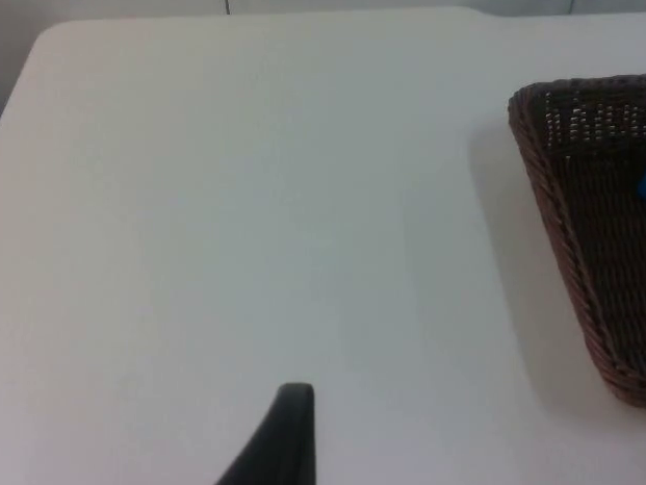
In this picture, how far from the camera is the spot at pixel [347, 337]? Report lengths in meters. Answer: Roughly 0.458 meters
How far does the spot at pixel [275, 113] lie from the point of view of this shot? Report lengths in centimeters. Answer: Roughly 62.9 centimeters
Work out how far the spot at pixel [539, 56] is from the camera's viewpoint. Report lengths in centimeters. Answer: Roughly 68.3 centimeters
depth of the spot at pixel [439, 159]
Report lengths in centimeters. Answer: Roughly 58.1 centimeters
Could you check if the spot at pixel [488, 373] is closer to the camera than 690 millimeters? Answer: Yes
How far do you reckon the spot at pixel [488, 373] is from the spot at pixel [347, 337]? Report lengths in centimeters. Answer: Roughly 10.0 centimeters
